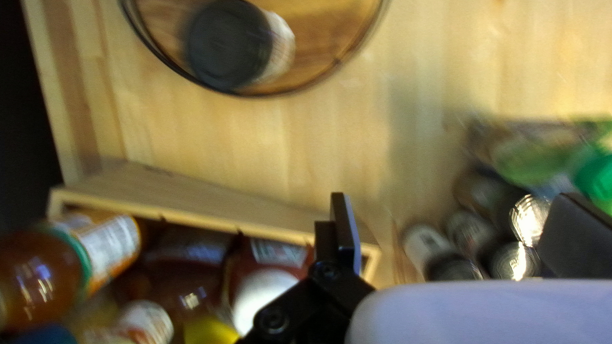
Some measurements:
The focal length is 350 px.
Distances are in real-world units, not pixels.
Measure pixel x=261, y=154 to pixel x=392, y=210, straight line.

6.2 in

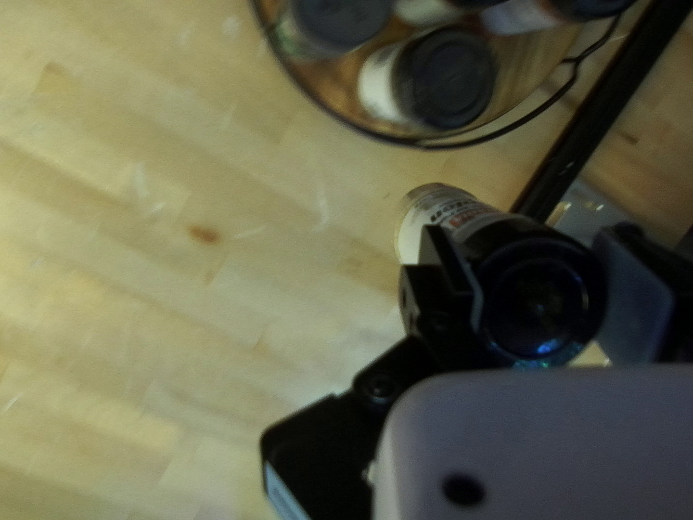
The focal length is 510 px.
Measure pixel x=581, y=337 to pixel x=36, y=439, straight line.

15.8 in

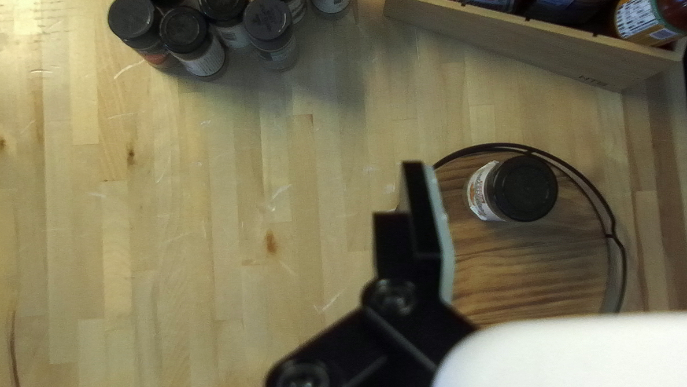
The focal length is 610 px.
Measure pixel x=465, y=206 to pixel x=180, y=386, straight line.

13.5 in

